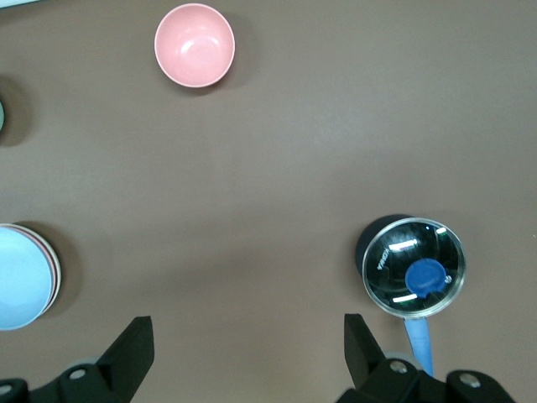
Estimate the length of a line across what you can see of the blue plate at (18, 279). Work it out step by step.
Real size ≈ 17.1 cm
Edge pixels: (26, 237), (26, 325)
Size in the image = 325 - 237 = 88 px
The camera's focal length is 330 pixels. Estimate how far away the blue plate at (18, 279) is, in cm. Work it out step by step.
Depth = focal length * real size / size in the image = 330 * 17.1 / 88 = 64.1 cm
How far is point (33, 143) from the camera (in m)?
0.630
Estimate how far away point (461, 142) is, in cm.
59.2
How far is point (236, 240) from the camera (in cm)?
63.4
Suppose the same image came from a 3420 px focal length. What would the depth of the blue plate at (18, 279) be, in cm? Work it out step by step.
Depth = focal length * real size / size in the image = 3420 * 17.1 / 88 = 664.6 cm
